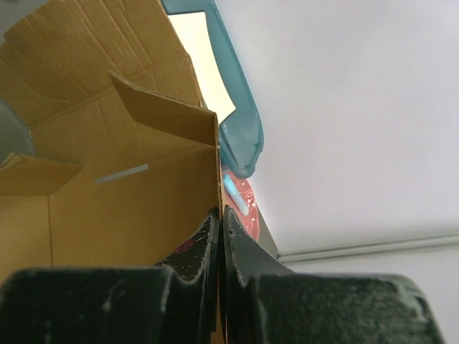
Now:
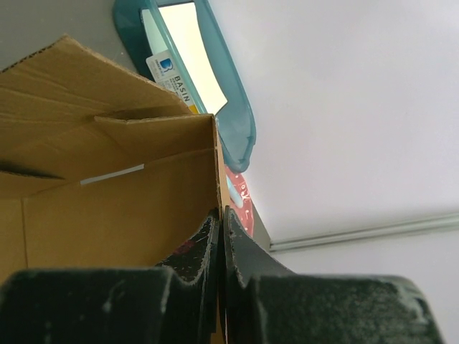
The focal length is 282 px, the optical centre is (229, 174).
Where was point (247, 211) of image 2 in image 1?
[252, 219]
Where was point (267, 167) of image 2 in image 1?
[275, 175]
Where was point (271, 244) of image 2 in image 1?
[278, 256]
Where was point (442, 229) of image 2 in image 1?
out of view
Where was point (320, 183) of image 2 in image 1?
[330, 194]
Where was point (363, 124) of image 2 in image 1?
[374, 133]
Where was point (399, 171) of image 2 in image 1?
[412, 183]
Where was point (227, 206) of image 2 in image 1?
on the gripper
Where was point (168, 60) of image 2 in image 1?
hidden
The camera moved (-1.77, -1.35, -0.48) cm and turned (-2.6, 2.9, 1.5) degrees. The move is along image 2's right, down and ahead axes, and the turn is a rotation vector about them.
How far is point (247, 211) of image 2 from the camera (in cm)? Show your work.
Same point in image 1: (252, 219)
Lens distortion: small
Without the rotation = (252, 219) rotated by (2.6, -2.9, -1.5) degrees = (239, 205)
Disparity in x = 239 − 247 = -8 px, too small to triangulate
Depth ≈ 66.0 cm
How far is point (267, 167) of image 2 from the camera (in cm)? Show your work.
Same point in image 1: (275, 175)
Lens distortion: small
Without the rotation = (275, 175) rotated by (2.6, -2.9, -1.5) degrees = (260, 161)
Disparity in x = 260 − 267 = -7 px, too small to triangulate
Depth ≈ 73.7 cm
